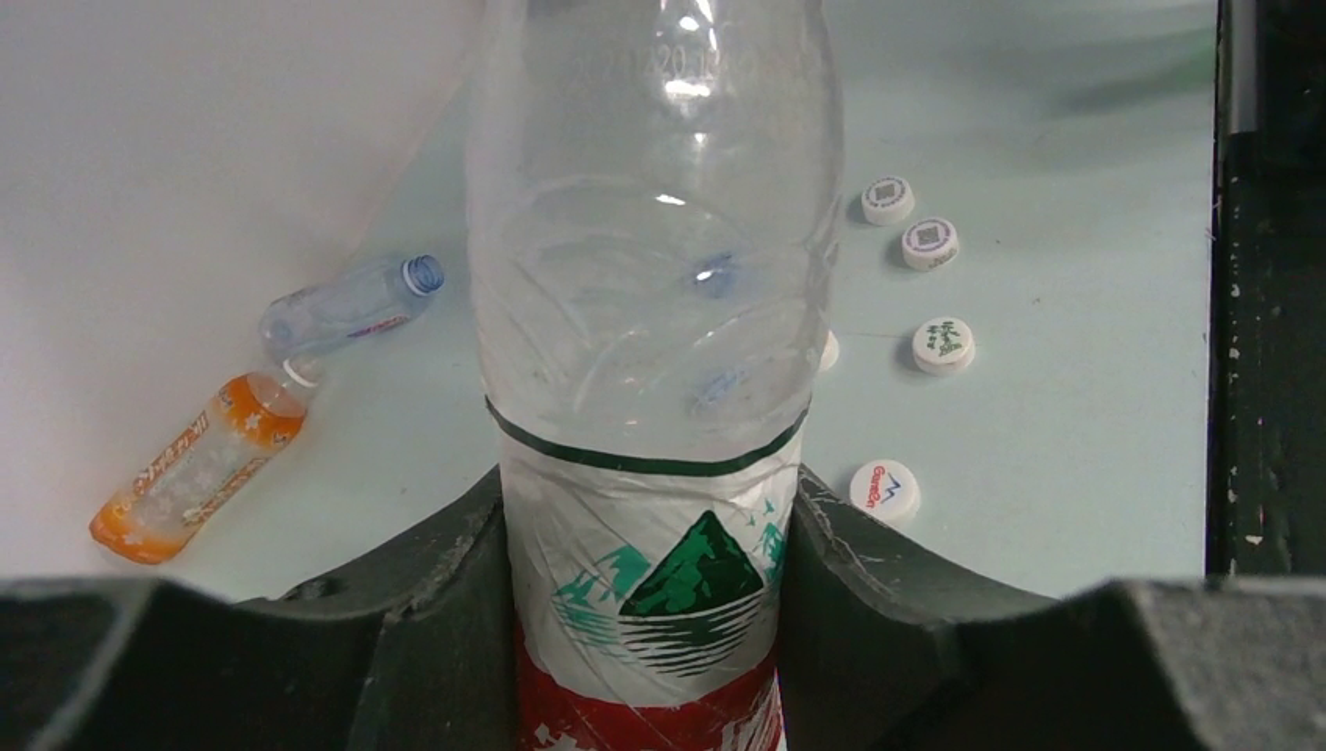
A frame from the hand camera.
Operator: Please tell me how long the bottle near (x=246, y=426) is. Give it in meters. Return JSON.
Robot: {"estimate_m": 0.211}
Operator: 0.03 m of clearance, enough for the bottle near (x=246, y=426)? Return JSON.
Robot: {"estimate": false}
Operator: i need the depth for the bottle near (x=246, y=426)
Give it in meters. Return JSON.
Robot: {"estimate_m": 0.525}
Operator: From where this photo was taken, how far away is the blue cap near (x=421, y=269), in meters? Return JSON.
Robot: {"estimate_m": 0.555}
